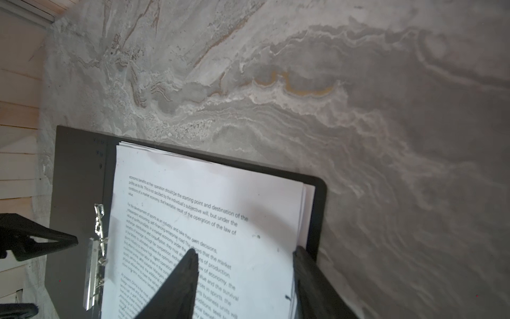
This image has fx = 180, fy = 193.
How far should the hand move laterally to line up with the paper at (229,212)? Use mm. left 8
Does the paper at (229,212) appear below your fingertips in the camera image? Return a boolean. False
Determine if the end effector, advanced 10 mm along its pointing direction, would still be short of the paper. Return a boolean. True
